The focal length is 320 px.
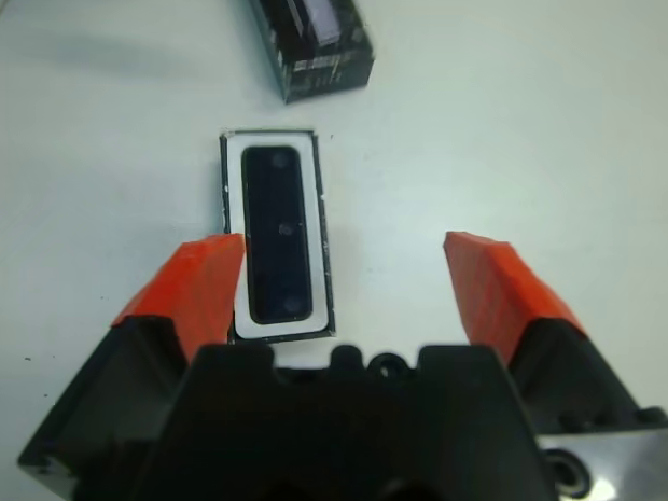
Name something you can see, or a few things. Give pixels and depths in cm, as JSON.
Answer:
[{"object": "box", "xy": [279, 239], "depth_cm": 15.3}]

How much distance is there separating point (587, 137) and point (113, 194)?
0.952ft

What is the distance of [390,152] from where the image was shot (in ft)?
0.64

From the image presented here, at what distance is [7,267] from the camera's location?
0.16 m

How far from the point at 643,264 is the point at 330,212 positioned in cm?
20.2

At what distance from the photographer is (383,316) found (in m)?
0.17

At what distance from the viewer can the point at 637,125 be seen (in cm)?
22.1

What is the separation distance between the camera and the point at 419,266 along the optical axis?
7.11 inches

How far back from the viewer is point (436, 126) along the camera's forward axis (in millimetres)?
203

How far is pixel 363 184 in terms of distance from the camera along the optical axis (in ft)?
0.62

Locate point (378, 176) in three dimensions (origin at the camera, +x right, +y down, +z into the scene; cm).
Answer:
(2.6, -4.3, 19.1)

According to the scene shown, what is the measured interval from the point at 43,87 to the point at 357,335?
21.9cm

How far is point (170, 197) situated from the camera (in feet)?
0.57

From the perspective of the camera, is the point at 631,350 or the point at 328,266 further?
the point at 631,350

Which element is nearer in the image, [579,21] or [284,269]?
[284,269]

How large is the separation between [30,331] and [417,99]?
242 millimetres

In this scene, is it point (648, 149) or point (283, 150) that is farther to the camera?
point (648, 149)

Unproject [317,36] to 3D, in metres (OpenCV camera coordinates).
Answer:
(-0.009, -0.112, 0.175)
